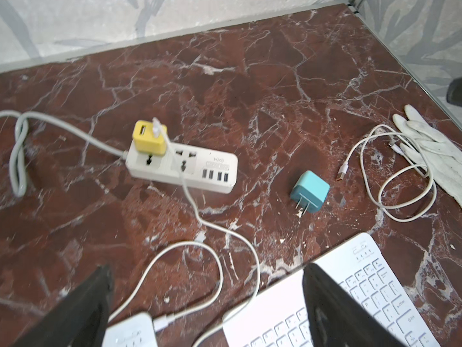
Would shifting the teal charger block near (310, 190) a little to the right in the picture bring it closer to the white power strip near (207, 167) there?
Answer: no
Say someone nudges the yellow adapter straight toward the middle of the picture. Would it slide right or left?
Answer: right
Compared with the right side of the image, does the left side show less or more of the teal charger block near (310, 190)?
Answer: less
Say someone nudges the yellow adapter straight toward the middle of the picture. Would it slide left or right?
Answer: right
